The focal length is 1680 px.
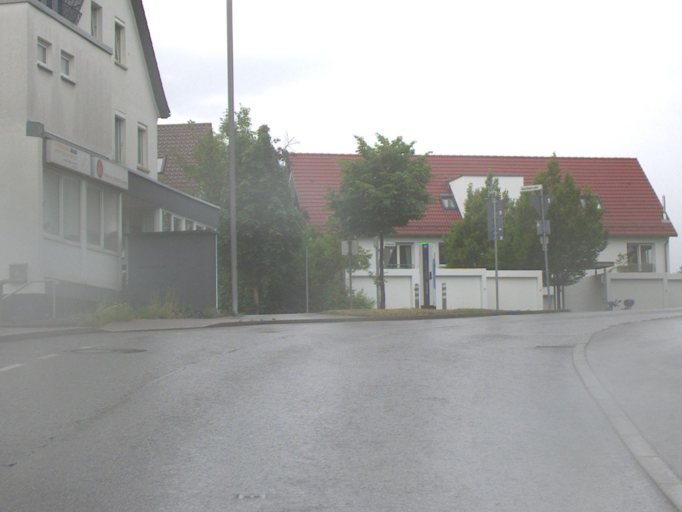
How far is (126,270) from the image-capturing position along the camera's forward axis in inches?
1594

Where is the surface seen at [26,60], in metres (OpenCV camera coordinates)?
(-6.77, -4.17, 36.11)

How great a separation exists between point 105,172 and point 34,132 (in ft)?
10.5

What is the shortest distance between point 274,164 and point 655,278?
76.4 ft

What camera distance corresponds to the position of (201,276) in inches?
1592

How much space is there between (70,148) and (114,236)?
3990mm

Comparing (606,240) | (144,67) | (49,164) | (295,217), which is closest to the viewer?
(49,164)

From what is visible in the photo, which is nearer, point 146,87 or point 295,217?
point 146,87

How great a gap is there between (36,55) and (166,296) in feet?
19.3

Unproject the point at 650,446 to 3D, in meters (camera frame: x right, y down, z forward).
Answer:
(2.01, 1.23, 10.88)

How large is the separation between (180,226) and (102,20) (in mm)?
7152

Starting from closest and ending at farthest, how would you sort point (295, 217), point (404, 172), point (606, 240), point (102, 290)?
point (102, 290) < point (404, 172) < point (295, 217) < point (606, 240)

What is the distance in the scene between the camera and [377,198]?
145ft

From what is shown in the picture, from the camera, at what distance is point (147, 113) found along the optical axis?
47.9 meters

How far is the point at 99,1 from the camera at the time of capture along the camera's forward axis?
44132 mm

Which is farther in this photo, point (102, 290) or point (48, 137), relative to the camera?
point (102, 290)

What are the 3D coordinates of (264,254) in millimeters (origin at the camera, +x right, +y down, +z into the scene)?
(-2805, -47, 61573)

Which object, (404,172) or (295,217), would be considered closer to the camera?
(404,172)

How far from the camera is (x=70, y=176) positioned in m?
37.1

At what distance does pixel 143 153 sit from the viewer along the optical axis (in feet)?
156

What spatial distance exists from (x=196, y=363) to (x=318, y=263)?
47478 mm

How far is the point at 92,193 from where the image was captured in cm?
3852

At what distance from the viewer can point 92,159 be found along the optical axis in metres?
37.7
